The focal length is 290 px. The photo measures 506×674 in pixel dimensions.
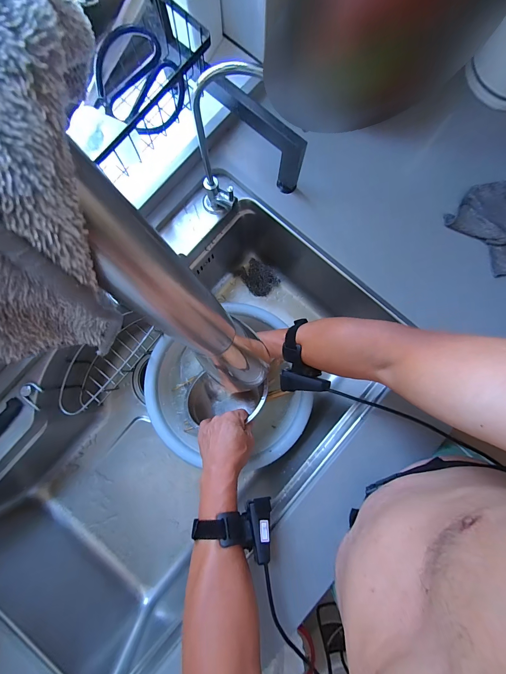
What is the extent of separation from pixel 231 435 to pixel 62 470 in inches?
18.49

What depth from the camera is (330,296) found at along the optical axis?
26.14 inches

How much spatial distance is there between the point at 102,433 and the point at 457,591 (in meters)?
0.673

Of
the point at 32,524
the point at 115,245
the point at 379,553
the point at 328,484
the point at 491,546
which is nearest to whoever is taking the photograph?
the point at 115,245

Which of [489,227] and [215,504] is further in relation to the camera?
[489,227]

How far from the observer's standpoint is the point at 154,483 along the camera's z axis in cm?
65.7

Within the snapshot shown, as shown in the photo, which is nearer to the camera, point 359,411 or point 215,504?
point 215,504

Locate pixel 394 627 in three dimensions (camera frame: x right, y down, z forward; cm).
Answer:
(11.5, 23.7, 24.0)

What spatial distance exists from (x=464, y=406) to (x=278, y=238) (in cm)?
51.3

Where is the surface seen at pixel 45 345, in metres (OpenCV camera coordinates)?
(-0.095, 0.004, 0.135)

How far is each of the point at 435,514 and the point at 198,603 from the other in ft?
0.869

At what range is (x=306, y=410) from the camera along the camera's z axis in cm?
55.2

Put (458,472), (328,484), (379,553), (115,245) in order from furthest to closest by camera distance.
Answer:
(328,484)
(458,472)
(379,553)
(115,245)

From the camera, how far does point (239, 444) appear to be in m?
0.444

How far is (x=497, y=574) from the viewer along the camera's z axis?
0.569 feet

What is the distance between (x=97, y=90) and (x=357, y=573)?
0.623m

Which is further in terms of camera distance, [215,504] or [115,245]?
[215,504]

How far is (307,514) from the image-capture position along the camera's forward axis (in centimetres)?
45.6

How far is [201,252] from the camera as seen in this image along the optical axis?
1.690 feet

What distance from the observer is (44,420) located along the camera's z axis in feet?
1.640

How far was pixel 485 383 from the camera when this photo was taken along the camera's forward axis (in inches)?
8.79

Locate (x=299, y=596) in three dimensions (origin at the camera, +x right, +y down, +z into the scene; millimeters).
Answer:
(68, 385, 436)
